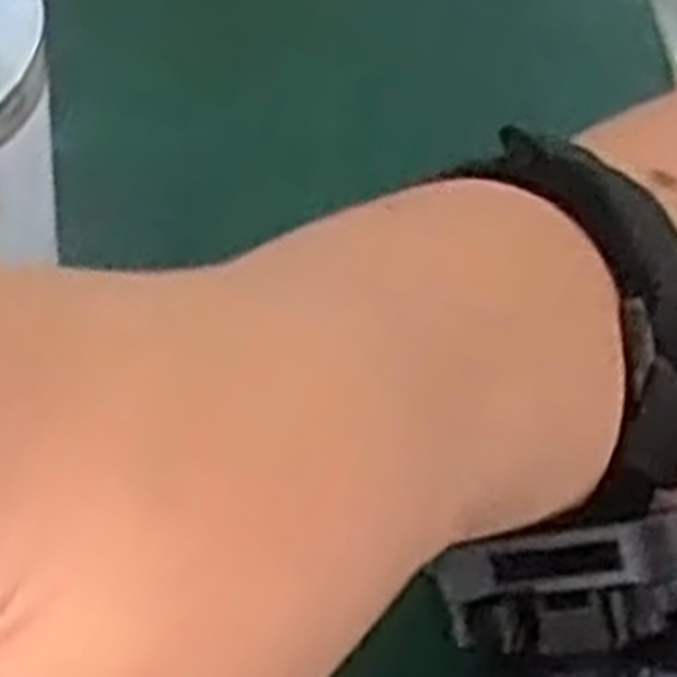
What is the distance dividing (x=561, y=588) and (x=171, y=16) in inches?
12.67

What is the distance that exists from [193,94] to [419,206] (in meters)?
0.29

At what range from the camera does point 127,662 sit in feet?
0.46

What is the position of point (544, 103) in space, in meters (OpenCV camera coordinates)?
(0.075, -0.086, 0.553)

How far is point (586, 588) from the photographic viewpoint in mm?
215

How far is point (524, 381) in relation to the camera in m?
0.21

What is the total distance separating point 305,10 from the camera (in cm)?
53.5

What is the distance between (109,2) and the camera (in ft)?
1.58

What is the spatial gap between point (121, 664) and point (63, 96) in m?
0.38

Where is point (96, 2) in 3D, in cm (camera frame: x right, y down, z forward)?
(-8.0, -11.1, 48.2)

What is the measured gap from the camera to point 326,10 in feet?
1.75

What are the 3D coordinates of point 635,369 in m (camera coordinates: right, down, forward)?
(0.043, 0.004, 0.222)

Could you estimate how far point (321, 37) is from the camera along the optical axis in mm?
533

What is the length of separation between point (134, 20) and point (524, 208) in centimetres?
28.5

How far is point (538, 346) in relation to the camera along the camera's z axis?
0.707 ft

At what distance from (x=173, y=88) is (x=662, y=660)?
1.094ft

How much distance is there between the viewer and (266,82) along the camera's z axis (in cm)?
54.1
